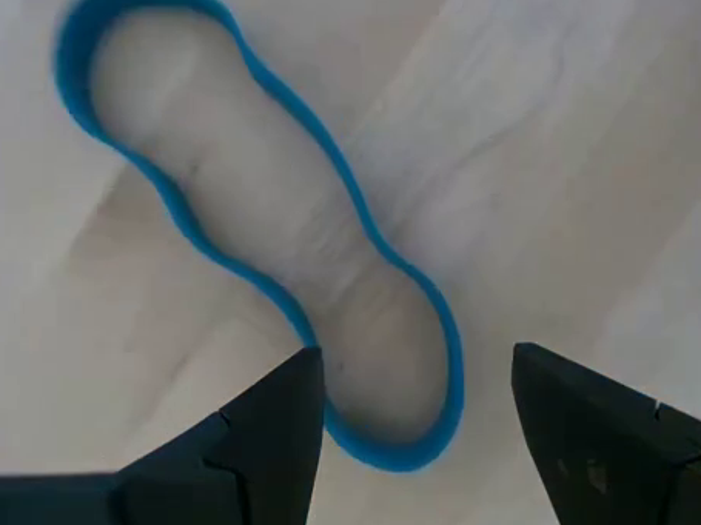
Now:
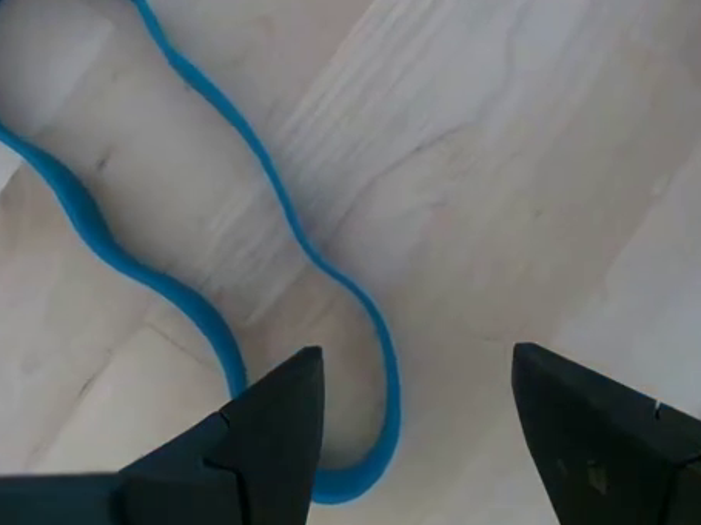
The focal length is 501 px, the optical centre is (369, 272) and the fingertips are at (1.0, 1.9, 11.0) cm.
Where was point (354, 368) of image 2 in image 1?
[417, 352]
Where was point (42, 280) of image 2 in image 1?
[143, 271]
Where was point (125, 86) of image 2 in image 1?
[215, 98]
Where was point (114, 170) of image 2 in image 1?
[206, 173]
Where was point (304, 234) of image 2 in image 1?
[374, 226]
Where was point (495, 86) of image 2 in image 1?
[545, 89]
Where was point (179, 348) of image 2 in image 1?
[262, 331]
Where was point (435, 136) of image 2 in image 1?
[490, 135]
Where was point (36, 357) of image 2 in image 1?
[137, 337]
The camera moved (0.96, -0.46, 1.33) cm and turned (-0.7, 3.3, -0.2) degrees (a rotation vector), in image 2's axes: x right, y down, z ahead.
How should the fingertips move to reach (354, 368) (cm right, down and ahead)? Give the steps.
In image 1: (417, 352)
Lens distortion: small
With the camera's turn undone = (417, 352) rotated by (0.7, -3.3, 0.2) degrees = (388, 346)
Shift in x = 388 - 354 = 34 px
Pixels from centre = 388 - 369 = 19 px
Depth = (focal length * move right - pixels from centre * move ahead) / shift = (501 * 0.96 - 19 * 1.33) / 34 = (480.96 - 25.27) / 34 = 455.69 / 34 = 13.4 cm
Right of the camera = (x - centre x) * depth / focal length = (354 - 369) * 13.4 / 501 = -0.4 cm
Down from the camera = (y - centre y) * depth / focal length = (368 - 272) * 13.4 / 501 = 2.6 cm
From the fingertips = (right, down, depth) - fingertips = (-0.4, 2.6, 13.4) - (1.0, 1.9, 11.0) = (-1.4, 0.7, 2.4) cm
Is that point where the fingertips would close? no
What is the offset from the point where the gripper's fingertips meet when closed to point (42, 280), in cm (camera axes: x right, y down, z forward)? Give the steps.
In image 1: (143, 271)
Lens distortion: small
With the camera's turn undone = (143, 271) rotated by (0.7, -3.3, 0.2) degrees = (107, 264)
Shift in x = 107 - 42 = 65 px
Pixels from centre = 107 - 369 = -262 px
Depth = (focal length * move right - pixels from centre * move ahead) / shift = (501 * 0.96 - (-262) * 1.33) / 65 = (480.96 - (-348.46)) / 65 = 829.42 / 65 = 12.8 cm
Right of the camera = (x - centre x) * depth / focal length = (42 - 369) * 12.8 / 501 = -8.4 cm
Down from the camera = (y - centre y) * depth / focal length = (280 - 272) * 12.8 / 501 = 0.2 cm
From the fingertips = (right, down, depth) - fingertips = (-8.4, 0.2, 12.8) - (1.0, 1.9, 11.0) = (-9.4, -1.7, 1.8) cm
Is that point where the fingertips would close? no
